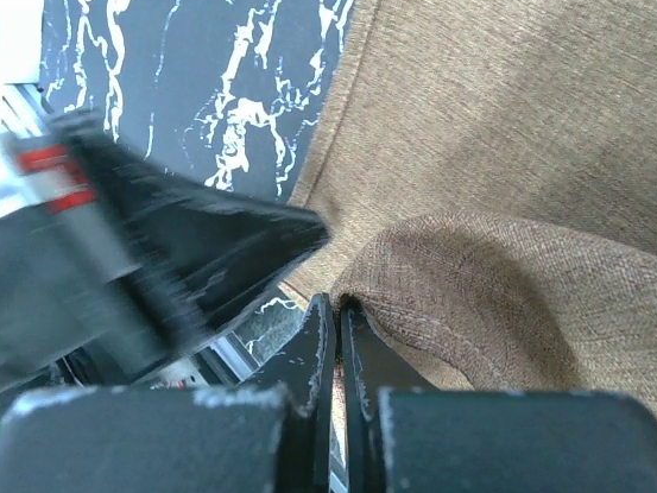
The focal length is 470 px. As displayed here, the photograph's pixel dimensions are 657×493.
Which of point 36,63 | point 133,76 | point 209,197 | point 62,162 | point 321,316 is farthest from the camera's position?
point 36,63

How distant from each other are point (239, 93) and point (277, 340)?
15.7 cm

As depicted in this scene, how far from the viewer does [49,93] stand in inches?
16.39

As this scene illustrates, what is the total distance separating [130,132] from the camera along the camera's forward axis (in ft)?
1.15

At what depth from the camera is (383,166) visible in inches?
8.62

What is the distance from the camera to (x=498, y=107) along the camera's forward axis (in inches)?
6.99

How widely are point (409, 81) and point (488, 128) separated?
0.04 m

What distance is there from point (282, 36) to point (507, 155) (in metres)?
0.13

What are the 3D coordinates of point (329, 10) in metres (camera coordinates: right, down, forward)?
(0.001, -0.109, 0.213)

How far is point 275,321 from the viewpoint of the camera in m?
0.30

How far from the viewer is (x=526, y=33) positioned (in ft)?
0.54

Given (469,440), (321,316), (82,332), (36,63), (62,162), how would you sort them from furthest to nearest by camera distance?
1. (36,63)
2. (82,332)
3. (62,162)
4. (321,316)
5. (469,440)

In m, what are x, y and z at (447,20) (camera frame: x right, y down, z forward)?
(0.047, -0.089, 0.181)

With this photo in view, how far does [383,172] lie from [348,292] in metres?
0.10

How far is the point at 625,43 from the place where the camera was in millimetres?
146

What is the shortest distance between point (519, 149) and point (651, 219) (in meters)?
0.05

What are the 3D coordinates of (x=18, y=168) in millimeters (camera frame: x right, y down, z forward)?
(-89, -23, 135)

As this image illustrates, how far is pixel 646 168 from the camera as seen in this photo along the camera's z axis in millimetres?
152

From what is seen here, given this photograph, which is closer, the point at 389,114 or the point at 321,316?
the point at 321,316

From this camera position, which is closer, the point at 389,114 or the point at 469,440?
the point at 469,440

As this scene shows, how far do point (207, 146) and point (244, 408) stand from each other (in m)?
0.28

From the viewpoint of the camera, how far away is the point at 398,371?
0.277 feet

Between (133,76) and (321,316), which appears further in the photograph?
(133,76)
